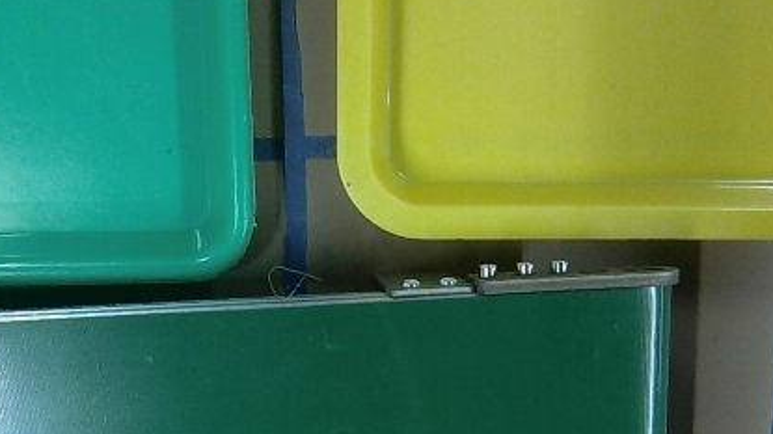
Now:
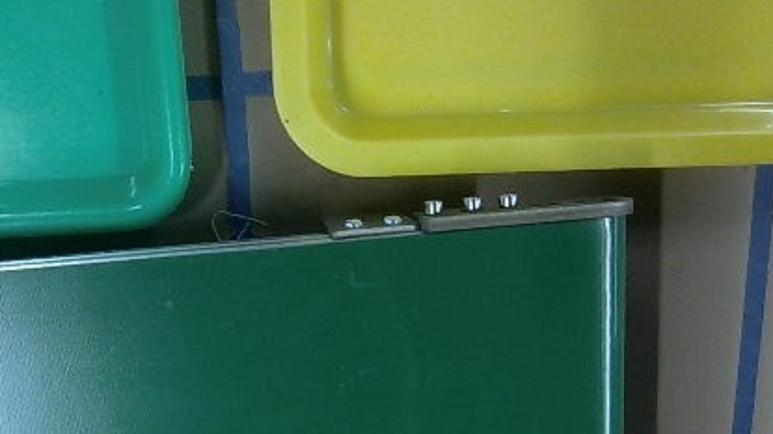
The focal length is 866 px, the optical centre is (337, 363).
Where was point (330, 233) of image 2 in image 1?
[388, 292]
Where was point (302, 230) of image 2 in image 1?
[357, 287]
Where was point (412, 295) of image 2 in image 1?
[465, 354]
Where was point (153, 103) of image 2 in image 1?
[220, 163]
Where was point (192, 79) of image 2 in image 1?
[258, 140]
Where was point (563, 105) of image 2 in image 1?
[608, 177]
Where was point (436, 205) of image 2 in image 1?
[491, 269]
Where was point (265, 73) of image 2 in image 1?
[328, 138]
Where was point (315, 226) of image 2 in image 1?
[370, 284]
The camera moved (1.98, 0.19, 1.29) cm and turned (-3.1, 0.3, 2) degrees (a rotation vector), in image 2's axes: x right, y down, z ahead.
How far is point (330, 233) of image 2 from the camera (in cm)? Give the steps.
Same point in image 1: (388, 292)
Lens distortion: small
With the camera's turn undone = (388, 292) rotated by (3.1, -0.3, -2) degrees = (380, 243)
Disparity in x = 380 - 330 = 50 px
Pixels from centre = 380 - 337 = 43 px
Depth = (focal length * move right - pixels from centre * move ahead) / disparity = (866 * 1.98 - 43 * 1.29) / 50 = (1714.68 - 55.47) / 50 = 1659.21 / 50 = 33.2 cm
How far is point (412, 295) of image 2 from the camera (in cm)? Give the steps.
Same point in image 1: (465, 354)
Lens distortion: small
With the camera's turn undone = (465, 354) rotated by (3.1, -0.3, -2) degrees = (459, 303)
Disparity in x = 459 - 412 = 47 px
Pixels from centre = 459 - 337 = 122 px
Depth = (focal length * move right - pixels from centre * move ahead) / disparity = (866 * 1.98 - 122 * 1.29) / 47 = (1714.68 - 157.38) / 47 = 1557.3 / 47 = 33.1 cm
